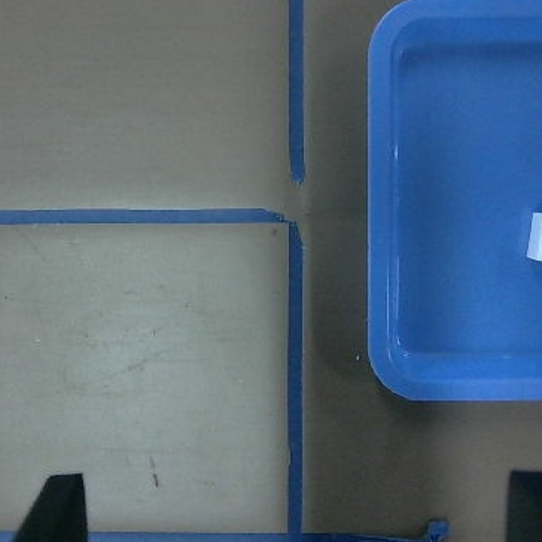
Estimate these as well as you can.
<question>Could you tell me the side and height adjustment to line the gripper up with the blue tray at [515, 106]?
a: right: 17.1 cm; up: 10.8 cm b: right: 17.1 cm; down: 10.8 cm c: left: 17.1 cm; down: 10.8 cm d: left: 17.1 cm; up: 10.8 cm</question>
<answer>a</answer>
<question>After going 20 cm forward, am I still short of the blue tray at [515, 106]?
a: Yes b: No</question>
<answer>a</answer>
